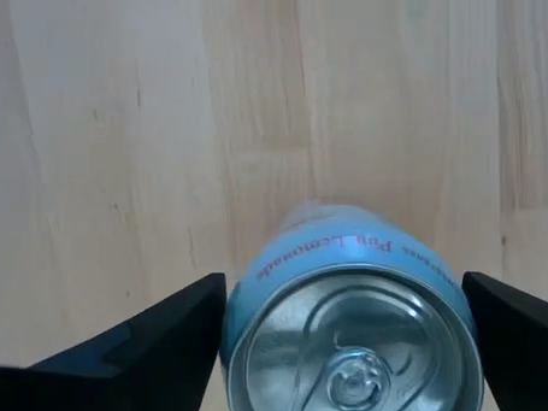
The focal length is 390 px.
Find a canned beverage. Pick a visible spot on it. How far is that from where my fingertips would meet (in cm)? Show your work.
Where the fingertips would meet: at (338, 289), depth: about 11.0 cm
Canned beverage: at (351, 360), depth: about 8.7 cm
Ahead = object depth - fingertip depth = 8.7 - 11.0 = -2.3 cm
Right of the fingertips: about 0.1 cm
Down from the fingertips: about 1.2 cm
Distance = sqrt(ahead^2 + right^2 + down^2) = sqrt((-2.3)^2 + 0.1^2 + 1.2^2) = 2.6 cm
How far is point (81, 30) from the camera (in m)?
0.189
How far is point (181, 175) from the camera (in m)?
0.198
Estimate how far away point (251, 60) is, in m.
0.189
